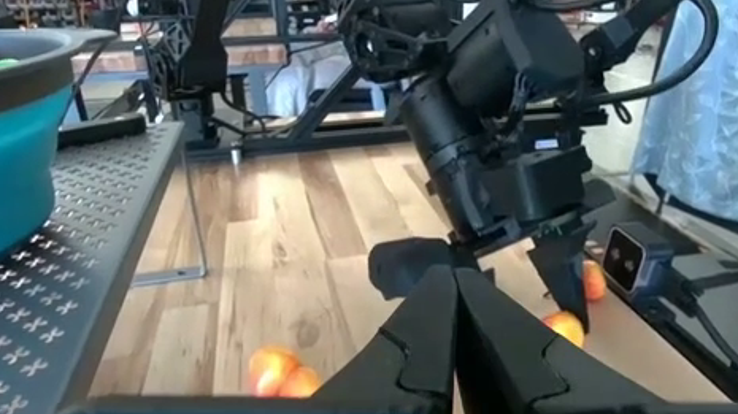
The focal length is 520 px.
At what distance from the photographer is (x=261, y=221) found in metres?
0.565

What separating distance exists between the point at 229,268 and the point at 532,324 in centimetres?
43.0

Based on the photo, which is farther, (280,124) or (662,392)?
(280,124)

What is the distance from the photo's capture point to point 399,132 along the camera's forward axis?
2.598 feet

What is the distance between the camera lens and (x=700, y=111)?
226.7cm

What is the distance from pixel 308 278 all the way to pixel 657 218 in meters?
2.632

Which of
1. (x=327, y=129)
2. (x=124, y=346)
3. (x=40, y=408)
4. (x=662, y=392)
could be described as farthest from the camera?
(x=327, y=129)

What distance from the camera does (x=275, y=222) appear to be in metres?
0.560

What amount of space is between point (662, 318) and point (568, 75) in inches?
8.02

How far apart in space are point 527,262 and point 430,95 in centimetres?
19.9

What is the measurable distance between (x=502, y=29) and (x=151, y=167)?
23.4 centimetres

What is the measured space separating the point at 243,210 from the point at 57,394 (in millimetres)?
443

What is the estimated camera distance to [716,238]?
2.283 m

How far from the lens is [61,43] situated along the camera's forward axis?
25.5 centimetres

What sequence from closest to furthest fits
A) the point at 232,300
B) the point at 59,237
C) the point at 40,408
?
the point at 40,408, the point at 59,237, the point at 232,300

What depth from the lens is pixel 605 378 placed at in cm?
6.0

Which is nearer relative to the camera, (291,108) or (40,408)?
(40,408)

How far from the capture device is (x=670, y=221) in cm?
252.4

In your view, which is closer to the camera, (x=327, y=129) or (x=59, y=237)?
(x=59, y=237)

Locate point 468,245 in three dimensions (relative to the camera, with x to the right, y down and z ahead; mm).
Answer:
(70, 26, 352)

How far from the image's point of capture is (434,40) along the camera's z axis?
34.5 centimetres

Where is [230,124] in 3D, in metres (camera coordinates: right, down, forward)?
(-0.206, -0.124, 0.788)

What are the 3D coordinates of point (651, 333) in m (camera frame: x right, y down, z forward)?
(0.211, 0.095, 0.368)
